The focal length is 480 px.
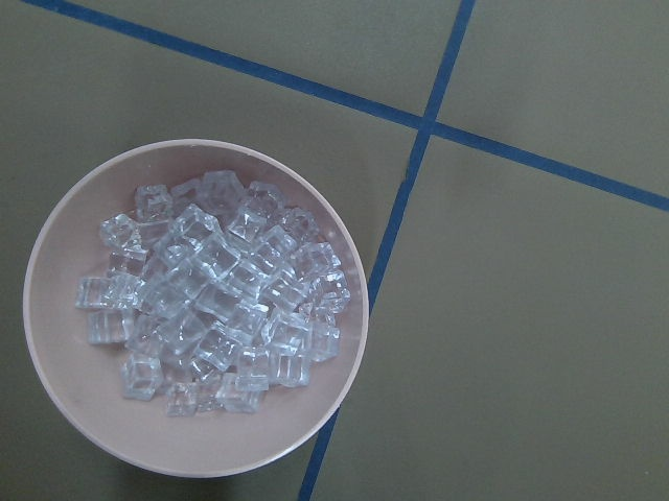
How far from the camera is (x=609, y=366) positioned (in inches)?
15.35

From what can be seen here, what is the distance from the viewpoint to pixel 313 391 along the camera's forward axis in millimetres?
328

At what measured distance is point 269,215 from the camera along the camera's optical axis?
32.6 cm

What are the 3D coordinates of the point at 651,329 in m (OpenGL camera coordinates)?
(0.254, -0.065, -0.388)

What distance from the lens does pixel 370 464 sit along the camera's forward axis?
1.293ft

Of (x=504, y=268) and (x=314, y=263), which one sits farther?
(x=504, y=268)

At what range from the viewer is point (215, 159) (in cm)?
29.9

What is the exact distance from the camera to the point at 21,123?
36.7 centimetres

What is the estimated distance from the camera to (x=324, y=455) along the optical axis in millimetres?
393

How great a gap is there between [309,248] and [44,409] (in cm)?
25.6

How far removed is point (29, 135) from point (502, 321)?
1.294ft

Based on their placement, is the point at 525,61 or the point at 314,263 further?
the point at 525,61

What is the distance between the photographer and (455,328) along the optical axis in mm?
385

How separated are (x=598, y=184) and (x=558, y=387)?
0.543ft

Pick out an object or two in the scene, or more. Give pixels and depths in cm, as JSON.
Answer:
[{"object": "pink bowl", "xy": [89, 397], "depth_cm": 30.8}]

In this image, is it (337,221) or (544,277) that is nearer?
(337,221)

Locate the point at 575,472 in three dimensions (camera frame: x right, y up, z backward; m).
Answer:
(0.198, -0.185, -0.397)

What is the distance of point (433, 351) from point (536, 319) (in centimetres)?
8.6
